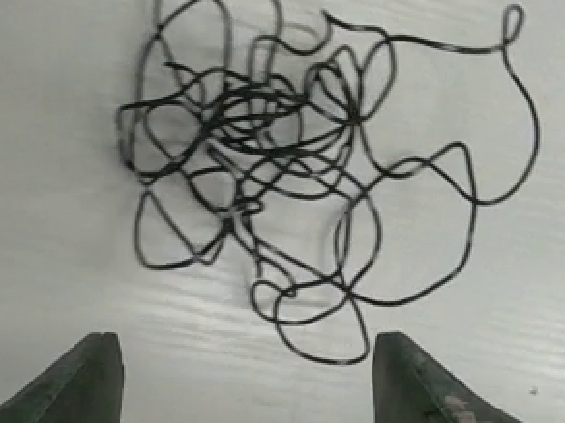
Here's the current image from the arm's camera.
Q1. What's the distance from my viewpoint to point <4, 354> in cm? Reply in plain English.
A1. It's roughly 22.9 centimeters from the lens.

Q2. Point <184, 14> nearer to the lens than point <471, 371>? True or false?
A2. True.

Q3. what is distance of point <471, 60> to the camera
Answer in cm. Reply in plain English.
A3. That's 26.3 centimeters.

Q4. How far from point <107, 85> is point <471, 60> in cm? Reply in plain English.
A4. Estimated: 11.2 centimeters.

